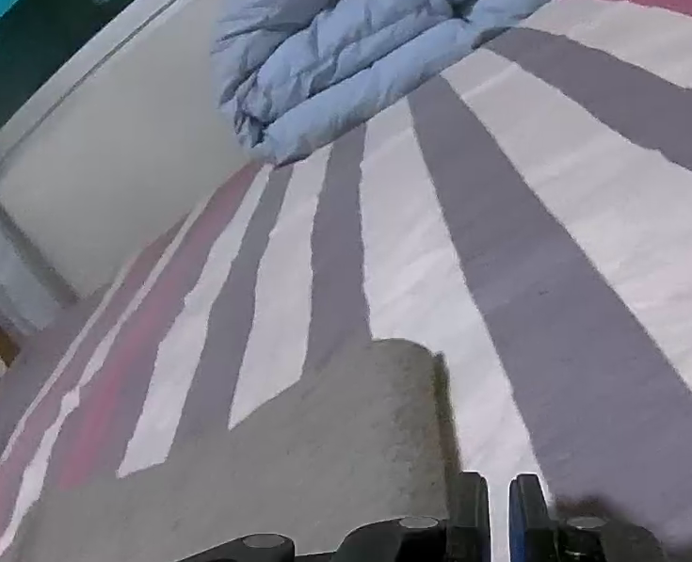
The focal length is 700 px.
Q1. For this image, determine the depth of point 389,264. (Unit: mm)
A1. 390 millimeters.

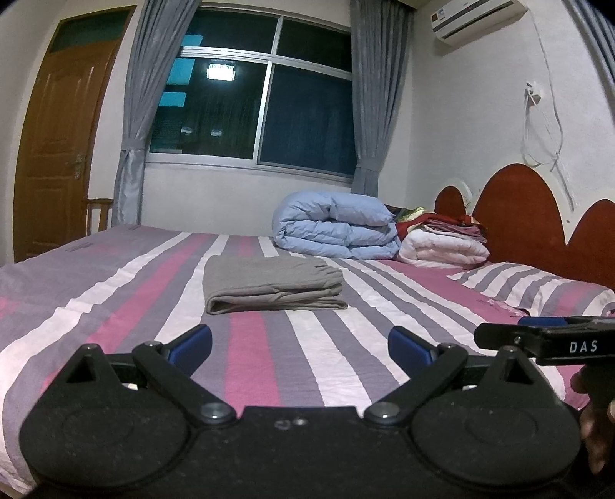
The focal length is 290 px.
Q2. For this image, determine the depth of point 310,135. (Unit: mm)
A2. 2021 millimeters.

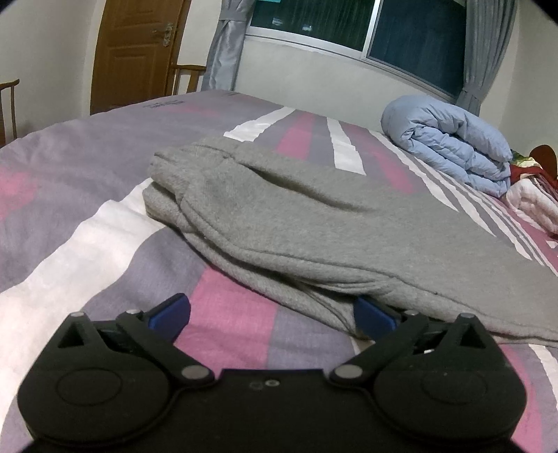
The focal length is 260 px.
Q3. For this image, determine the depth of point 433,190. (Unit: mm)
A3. 458 millimeters.

